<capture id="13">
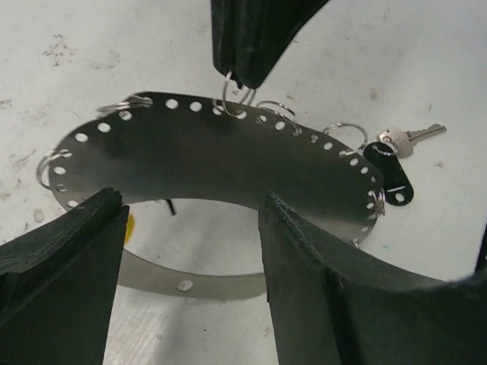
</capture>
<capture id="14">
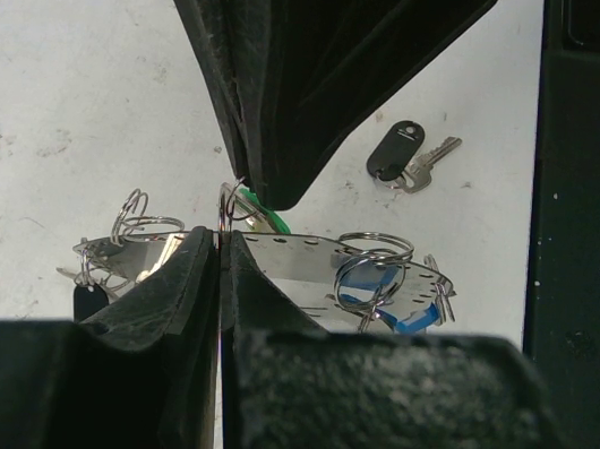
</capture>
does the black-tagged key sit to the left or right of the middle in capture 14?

Right.

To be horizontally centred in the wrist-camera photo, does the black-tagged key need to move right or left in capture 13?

Left.

